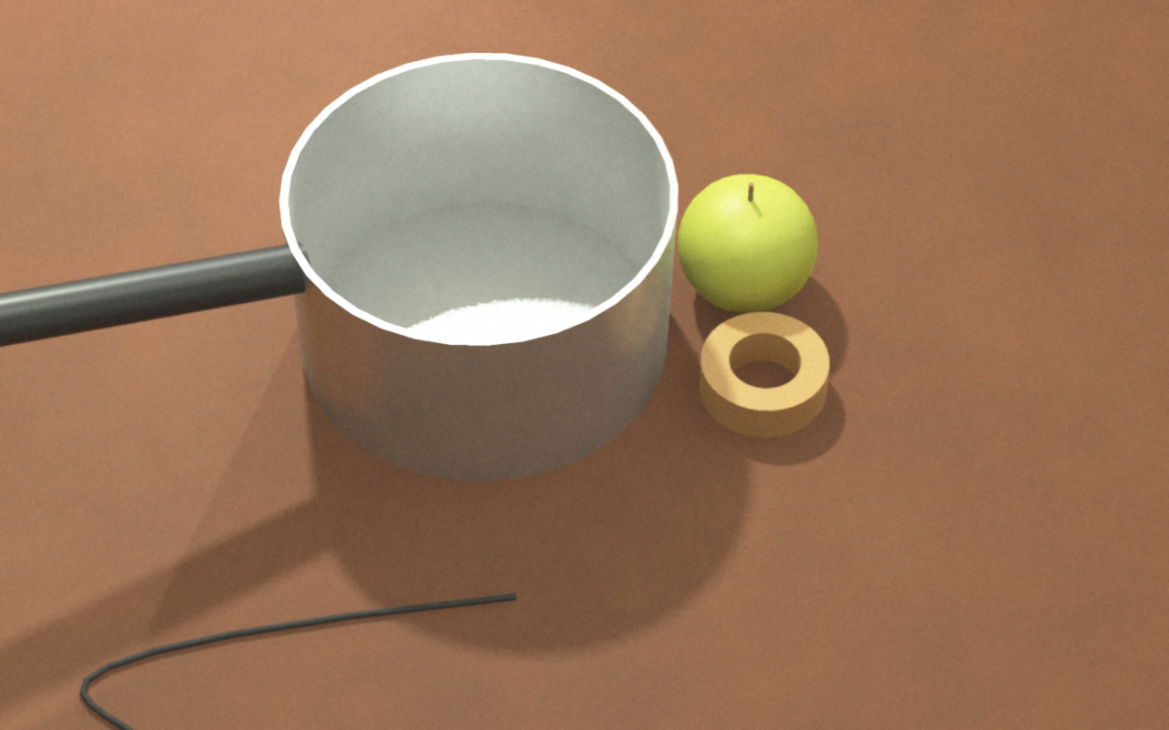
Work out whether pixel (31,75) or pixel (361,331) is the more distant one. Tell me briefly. Pixel (31,75) is the farther one.
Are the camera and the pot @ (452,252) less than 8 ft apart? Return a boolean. True
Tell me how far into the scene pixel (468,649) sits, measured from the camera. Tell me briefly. It's roughly 4.2 ft from the lens.
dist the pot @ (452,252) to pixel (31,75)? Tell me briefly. It's about 0.8 ft.
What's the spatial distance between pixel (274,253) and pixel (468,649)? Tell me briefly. ~0.6 ft
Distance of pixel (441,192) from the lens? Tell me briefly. Estimated at 4.7 ft.
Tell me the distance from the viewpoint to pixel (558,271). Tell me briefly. The camera is 4.7 ft from pixel (558,271).
